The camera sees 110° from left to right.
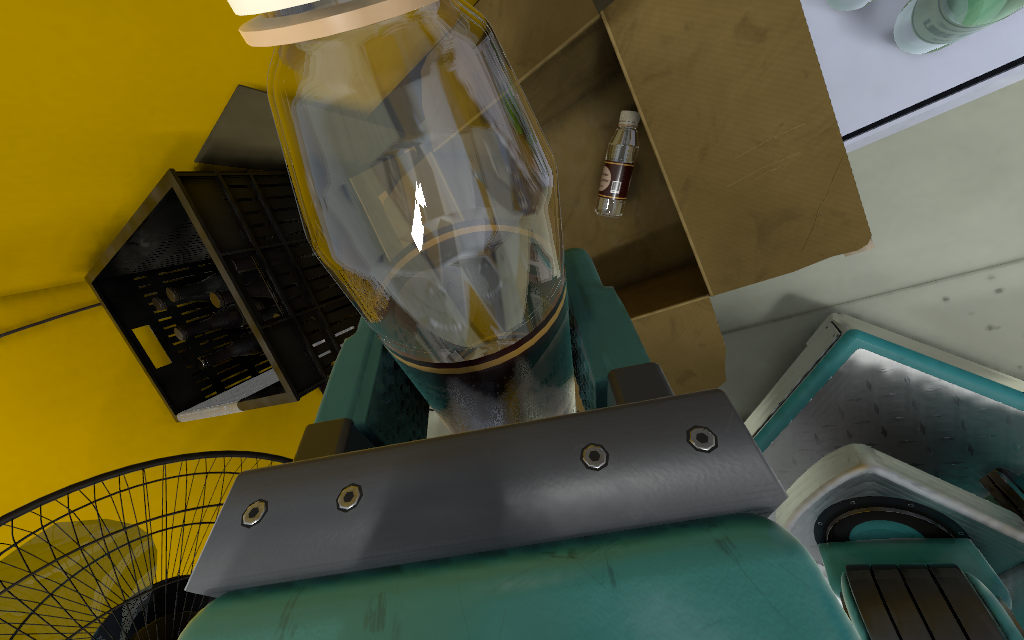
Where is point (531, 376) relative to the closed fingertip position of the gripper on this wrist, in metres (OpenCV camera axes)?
(0.014, 0.019, -0.039)

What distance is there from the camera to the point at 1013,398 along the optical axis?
45.3cm

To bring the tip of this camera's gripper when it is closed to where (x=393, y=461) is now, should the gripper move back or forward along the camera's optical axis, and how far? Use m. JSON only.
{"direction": "back", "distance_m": 0.065}

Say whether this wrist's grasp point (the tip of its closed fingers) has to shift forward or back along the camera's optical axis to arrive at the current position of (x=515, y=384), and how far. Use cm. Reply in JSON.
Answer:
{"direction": "back", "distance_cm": 4.0}

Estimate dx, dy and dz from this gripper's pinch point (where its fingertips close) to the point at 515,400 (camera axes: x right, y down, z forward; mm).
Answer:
(10, 26, -35)

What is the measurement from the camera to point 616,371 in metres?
0.077

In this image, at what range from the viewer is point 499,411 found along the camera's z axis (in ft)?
0.321

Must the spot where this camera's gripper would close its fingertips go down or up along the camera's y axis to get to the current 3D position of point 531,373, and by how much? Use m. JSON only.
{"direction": "down", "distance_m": 0.018}

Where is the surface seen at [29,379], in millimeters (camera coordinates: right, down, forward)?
(-966, 119, 718)

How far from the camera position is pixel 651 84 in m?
0.417

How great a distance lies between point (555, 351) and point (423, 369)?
34 millimetres

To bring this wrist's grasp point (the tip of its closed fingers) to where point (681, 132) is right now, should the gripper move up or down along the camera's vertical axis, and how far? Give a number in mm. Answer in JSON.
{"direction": "up", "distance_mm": 215}

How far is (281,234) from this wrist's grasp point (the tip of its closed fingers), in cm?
61.2

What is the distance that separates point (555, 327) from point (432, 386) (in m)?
0.034

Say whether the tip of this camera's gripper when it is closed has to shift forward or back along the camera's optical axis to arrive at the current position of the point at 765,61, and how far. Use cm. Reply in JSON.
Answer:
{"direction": "forward", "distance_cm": 23.5}

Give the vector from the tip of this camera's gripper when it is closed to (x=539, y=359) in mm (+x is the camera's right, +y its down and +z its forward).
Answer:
(16, 14, -41)

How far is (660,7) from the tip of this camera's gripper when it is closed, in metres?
0.455

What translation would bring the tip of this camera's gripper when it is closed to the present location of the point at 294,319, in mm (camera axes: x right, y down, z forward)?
(-345, 3, 453)

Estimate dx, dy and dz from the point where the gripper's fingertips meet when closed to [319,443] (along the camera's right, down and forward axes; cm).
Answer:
(-3.3, 3.1, -5.3)

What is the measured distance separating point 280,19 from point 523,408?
0.295ft
